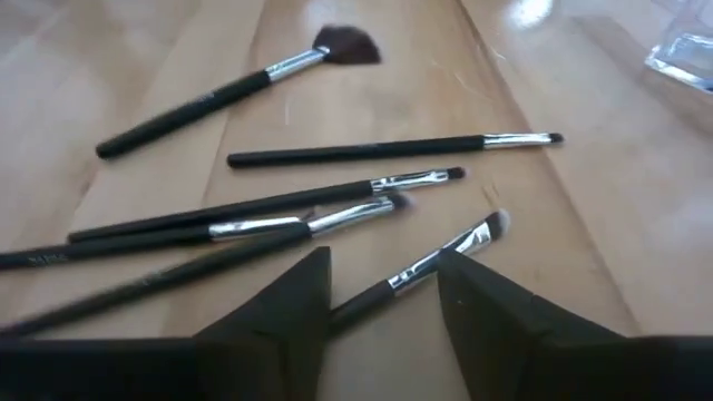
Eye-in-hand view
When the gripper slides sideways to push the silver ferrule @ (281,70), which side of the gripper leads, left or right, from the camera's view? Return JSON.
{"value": "left"}

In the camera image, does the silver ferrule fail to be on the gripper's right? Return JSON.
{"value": "yes"}

